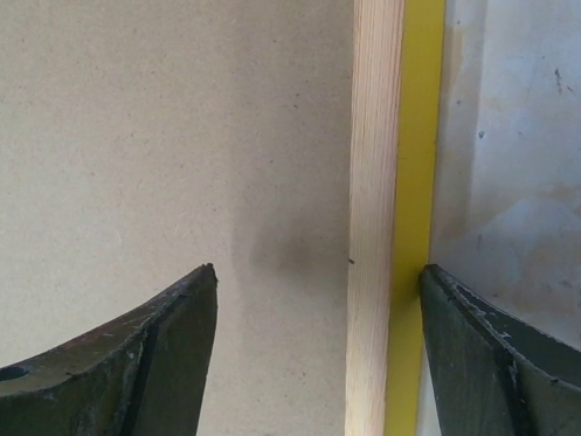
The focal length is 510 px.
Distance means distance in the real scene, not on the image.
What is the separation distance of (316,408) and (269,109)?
0.333 feet

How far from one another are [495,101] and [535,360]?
0.232 feet

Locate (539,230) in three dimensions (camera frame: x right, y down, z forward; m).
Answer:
(0.063, 0.003, 0.123)

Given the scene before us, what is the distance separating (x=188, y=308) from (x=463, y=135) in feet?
0.271

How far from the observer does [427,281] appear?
137 millimetres

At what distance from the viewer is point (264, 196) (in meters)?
0.171

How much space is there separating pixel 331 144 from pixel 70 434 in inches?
4.33

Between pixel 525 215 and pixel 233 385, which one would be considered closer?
pixel 525 215

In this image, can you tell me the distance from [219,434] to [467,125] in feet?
0.464

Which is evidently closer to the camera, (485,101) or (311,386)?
(485,101)

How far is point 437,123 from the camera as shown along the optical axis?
5.37 inches

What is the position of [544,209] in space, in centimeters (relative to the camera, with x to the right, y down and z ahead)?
(6.3, -0.2, 12.1)

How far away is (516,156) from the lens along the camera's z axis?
123 millimetres

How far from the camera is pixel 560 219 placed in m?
0.119

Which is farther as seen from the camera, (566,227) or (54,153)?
(54,153)

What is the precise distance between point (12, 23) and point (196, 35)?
0.326 feet

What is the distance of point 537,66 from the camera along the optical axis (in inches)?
4.52

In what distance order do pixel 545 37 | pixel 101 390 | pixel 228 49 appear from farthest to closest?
pixel 228 49
pixel 545 37
pixel 101 390

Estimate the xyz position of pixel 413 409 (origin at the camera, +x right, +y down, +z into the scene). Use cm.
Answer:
(3.8, 6.0, 15.6)

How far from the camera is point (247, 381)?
18.6 cm

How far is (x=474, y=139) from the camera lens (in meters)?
0.130

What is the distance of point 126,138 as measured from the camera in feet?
0.640

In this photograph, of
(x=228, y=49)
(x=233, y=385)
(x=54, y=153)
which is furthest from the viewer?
(x=54, y=153)
